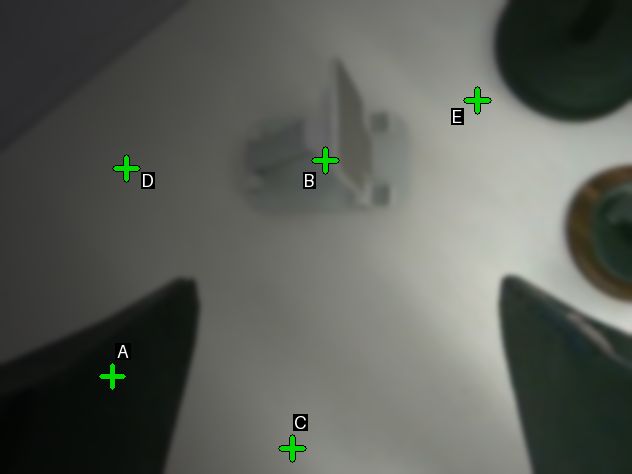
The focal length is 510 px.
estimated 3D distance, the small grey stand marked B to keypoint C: 19 centimetres.
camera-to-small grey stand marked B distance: 25 centimetres.
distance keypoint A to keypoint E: 32 centimetres.
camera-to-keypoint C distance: 33 centimetres.
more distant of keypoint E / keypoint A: Keypoint E.
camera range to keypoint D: 37 centimetres.
